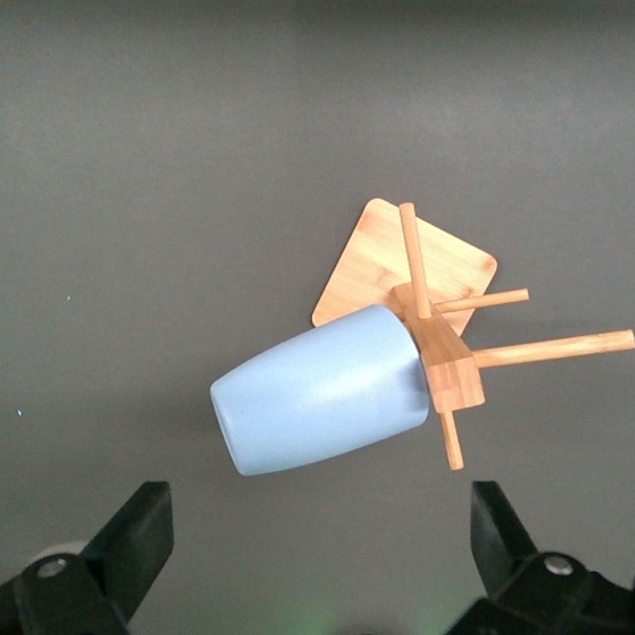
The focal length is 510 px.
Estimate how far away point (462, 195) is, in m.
0.568
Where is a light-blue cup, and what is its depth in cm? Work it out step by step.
Pixel: (336, 389)
Edges: (223, 430), (418, 357)
Size in the image = √((418 − 223)² + (430 − 357)²) = 208 px
Actual size ≈ 11.4 cm
Depth = focal length × actual size ÷ size in the image = 510 × 11.4 ÷ 208 = 28.0 cm
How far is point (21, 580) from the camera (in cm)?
10.2
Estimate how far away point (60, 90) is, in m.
0.562
